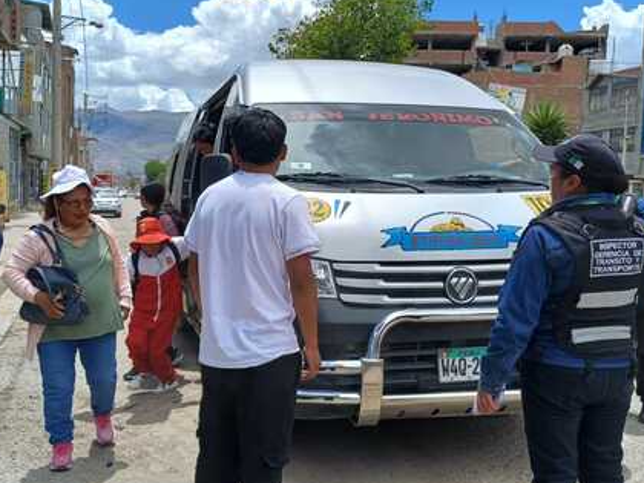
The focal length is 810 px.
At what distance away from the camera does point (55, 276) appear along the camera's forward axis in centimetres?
416

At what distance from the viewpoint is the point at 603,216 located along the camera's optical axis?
9.83 ft

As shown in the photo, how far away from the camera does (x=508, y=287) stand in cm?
298

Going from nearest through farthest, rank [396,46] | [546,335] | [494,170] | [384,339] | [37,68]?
[546,335] → [384,339] → [494,170] → [396,46] → [37,68]

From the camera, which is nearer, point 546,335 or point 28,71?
point 546,335

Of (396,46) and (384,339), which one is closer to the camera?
(384,339)

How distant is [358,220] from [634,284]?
1.59 metres

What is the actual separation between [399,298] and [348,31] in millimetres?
21275

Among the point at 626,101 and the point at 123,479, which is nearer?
the point at 123,479

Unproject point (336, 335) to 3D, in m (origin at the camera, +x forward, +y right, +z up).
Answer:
(4.09, 0.07, -0.47)

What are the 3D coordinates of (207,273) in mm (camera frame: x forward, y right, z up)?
(3072, -433, -122)

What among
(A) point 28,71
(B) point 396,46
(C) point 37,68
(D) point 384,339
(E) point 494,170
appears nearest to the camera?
(D) point 384,339

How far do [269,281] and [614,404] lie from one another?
1.38m

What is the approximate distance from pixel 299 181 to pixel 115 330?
134 centimetres

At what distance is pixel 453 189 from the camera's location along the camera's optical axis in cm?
477

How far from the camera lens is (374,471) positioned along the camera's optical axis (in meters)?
4.53

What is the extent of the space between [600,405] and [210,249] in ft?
5.19

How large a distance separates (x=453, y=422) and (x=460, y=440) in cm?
35

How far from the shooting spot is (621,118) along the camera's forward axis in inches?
2066

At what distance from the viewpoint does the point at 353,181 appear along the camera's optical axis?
4779 mm

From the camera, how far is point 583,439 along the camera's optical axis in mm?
3121

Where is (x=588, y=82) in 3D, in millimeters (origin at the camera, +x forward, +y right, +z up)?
(58838, 19316, 11579)

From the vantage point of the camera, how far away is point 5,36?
2802 cm
